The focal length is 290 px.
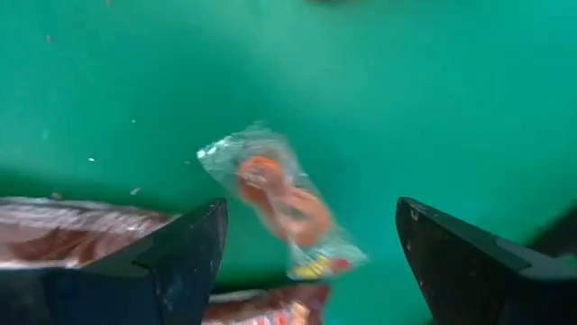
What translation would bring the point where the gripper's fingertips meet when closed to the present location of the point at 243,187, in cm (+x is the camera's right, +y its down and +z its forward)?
(-2.9, -0.7, 1.4)

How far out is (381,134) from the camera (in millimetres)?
129

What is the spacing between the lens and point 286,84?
0.115m

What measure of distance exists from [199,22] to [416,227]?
0.102 meters

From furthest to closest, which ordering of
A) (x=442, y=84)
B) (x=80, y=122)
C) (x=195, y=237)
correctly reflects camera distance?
(x=442, y=84)
(x=80, y=122)
(x=195, y=237)

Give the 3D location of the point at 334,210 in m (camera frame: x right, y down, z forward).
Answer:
(0.022, 0.023, 0.136)

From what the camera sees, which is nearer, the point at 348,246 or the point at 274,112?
the point at 274,112

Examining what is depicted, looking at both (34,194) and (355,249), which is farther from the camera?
(355,249)

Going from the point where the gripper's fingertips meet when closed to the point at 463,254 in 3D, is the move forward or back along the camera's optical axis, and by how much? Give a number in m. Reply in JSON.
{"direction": "back", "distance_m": 0.036}

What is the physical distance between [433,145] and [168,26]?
12.2 cm

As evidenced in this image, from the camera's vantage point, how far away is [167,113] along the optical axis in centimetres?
11.0

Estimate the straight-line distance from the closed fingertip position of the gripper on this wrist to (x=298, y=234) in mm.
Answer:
29

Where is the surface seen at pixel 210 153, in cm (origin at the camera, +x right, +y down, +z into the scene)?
(-3.1, -0.3, 11.7)

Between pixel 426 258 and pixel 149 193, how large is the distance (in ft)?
0.341

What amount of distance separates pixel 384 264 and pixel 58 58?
163 mm

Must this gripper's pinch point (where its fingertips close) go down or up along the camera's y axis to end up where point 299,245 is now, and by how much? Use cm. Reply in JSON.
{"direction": "down", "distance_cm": 2.1}

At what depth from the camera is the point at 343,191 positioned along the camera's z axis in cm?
13.4

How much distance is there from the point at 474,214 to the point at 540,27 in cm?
9.2

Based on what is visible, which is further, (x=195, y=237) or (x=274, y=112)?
(x=274, y=112)

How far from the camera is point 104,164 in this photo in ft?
0.364

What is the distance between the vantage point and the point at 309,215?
13.2 cm

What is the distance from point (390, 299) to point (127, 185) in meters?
0.142

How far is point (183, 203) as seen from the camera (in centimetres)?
12.1

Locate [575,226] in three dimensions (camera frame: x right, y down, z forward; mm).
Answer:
(162, 37, 162)

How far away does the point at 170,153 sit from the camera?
0.374ft

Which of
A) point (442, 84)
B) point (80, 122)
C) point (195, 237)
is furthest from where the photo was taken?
point (442, 84)

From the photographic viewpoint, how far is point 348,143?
0.418 ft
